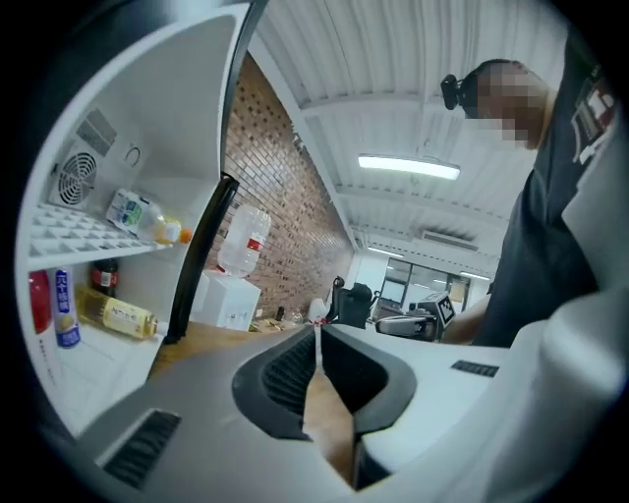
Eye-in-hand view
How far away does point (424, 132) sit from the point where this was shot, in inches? ~48.7 inches
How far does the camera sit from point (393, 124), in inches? ~52.4 inches
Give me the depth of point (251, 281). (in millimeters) ~1463 millimeters
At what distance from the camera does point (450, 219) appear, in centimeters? ~239.3 centimeters
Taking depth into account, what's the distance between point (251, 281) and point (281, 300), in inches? ~27.8 inches
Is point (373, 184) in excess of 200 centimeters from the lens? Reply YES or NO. YES
